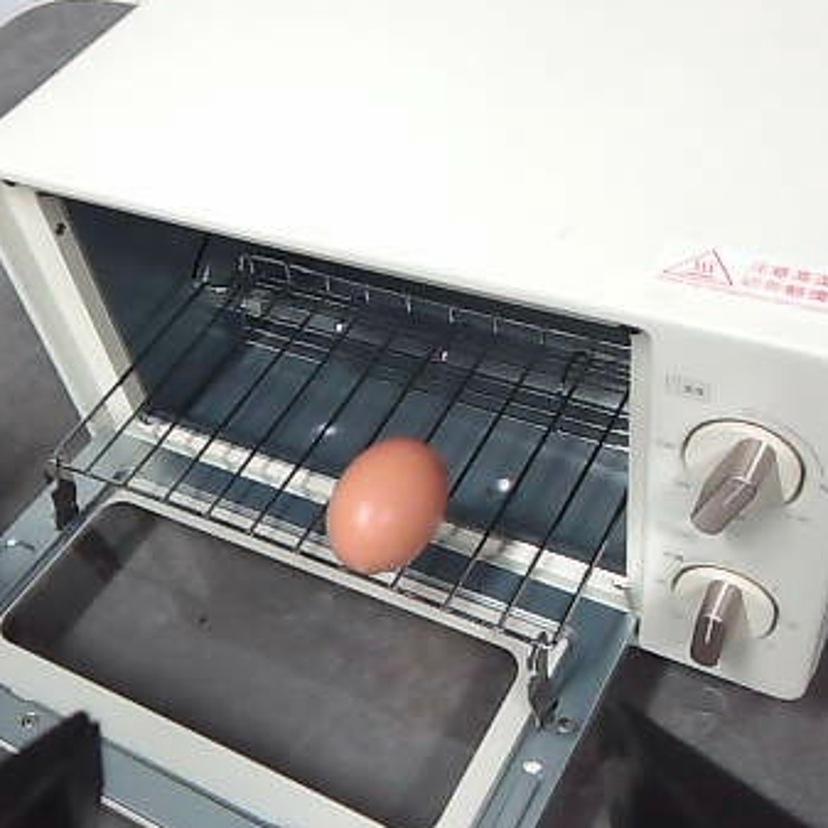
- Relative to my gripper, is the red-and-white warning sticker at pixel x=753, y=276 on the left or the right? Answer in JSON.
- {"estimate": "right"}
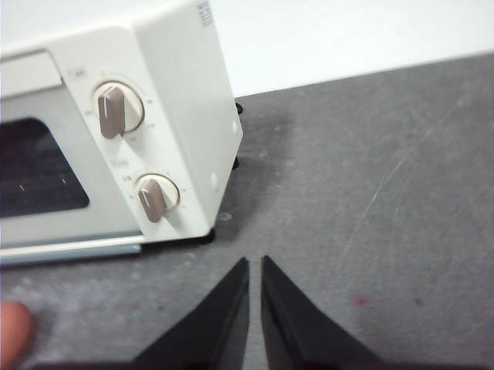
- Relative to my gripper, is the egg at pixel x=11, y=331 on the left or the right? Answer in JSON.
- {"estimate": "left"}
